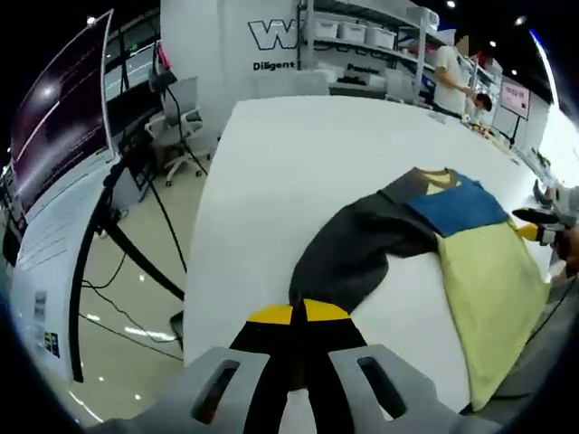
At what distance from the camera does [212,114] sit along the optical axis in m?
2.046

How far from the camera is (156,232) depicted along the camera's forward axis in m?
1.225

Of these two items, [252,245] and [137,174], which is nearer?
[252,245]

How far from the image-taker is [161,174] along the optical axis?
180.8cm

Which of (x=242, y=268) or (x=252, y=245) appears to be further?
(x=252, y=245)

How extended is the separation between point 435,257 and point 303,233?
0.605ft

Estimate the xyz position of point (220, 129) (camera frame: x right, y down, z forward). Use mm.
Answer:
(-977, -1163, 2244)

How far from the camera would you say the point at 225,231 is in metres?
0.244

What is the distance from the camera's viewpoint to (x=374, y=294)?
0.178 metres

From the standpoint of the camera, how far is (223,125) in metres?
2.217

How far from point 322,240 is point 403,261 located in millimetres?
105

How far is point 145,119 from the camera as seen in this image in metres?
1.317

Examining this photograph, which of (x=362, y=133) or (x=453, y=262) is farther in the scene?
(x=362, y=133)

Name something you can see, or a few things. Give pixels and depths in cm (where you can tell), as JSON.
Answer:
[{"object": "white table", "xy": [299, 154], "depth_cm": 38.1}, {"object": "brown collar", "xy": [436, 175], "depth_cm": 33.0}, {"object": "dark grey sleeve", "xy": [356, 249], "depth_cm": 20.6}, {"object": "stand", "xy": [127, 244]}]

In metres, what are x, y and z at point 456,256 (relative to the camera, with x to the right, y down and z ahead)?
(0.227, 0.055, 0.191)

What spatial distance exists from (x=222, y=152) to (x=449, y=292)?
19.42 inches

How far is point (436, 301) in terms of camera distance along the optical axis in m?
0.160

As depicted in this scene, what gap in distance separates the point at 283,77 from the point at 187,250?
3.996ft
